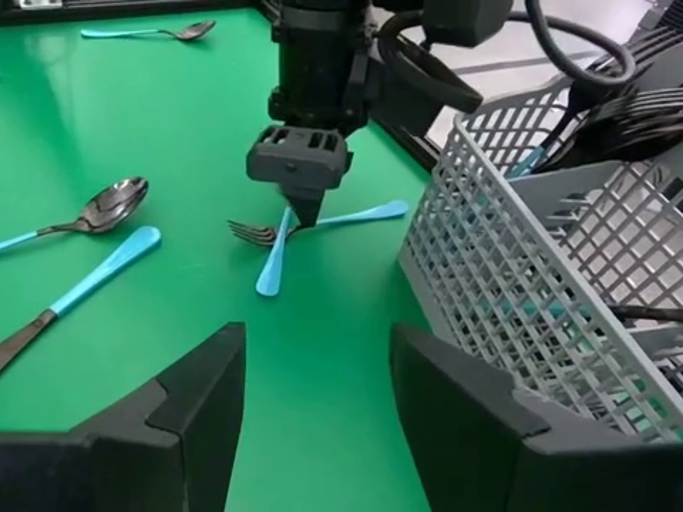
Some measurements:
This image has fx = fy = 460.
- Pushing the grey basket at (534,248) from its right side in the image, would it travel toward the edge or the middle of the photo?
- the middle
- To keep a napkin apart from the grey basket at (534,248), which side of the photo, left or right, should it be placed on?
- left
